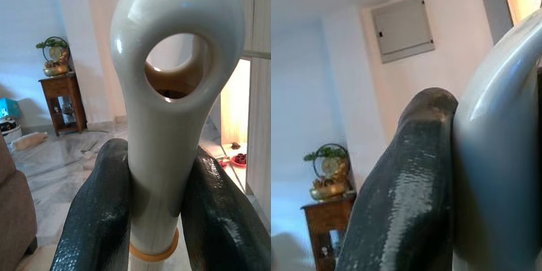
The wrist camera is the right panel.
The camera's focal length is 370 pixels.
Question: How far away does the curved white grip at column 518, row 73 sit from the point where this was shot?
[A] 6.7 centimeters
[B] 4.8 centimeters
[C] 3.4 centimeters
Answer: [A] 6.7 centimeters

Question: How far does the curved white grip at column 518, row 73 sit from the surface at column 523, row 248?
[A] 1.8 centimeters
[B] 3.6 centimeters
[C] 2.6 centimeters
Answer: [B] 3.6 centimeters

Question: The surface at column 524, row 102 — depth?
[A] 6.9 centimeters
[B] 3.6 centimeters
Answer: [A] 6.9 centimeters

Question: depth from camera for the surface at column 522, row 175
[A] 15.2 centimeters
[B] 7.0 centimeters
Answer: [B] 7.0 centimeters

Question: Where along the depth axis is the surface at column 459, row 147, counting from the camera?
[A] 7.1 centimeters
[B] 33.9 centimeters
[C] 15.5 centimeters
Answer: [A] 7.1 centimeters

